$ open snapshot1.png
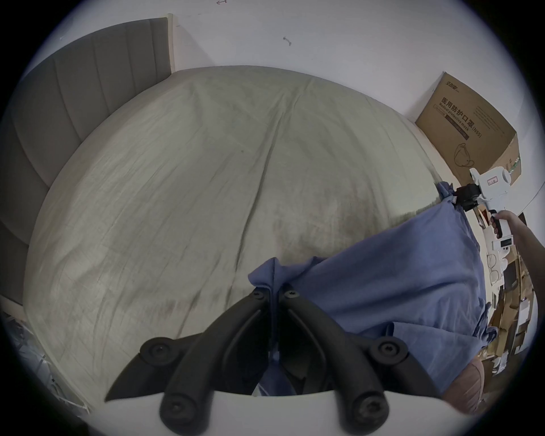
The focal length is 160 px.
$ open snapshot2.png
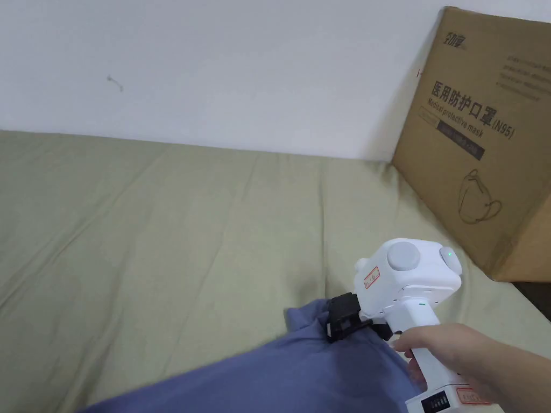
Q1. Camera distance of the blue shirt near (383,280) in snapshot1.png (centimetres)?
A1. Roughly 13.7 cm.

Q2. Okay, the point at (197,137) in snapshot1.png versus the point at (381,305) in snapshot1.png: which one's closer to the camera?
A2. The point at (381,305) in snapshot1.png sits closer.

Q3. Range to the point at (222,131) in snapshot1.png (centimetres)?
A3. The point at (222,131) in snapshot1.png sits about 22.0 cm away.

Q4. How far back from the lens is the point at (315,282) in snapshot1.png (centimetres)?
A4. Approximately 13.7 cm.

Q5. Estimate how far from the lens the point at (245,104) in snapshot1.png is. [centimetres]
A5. Its depth is about 27.9 cm.

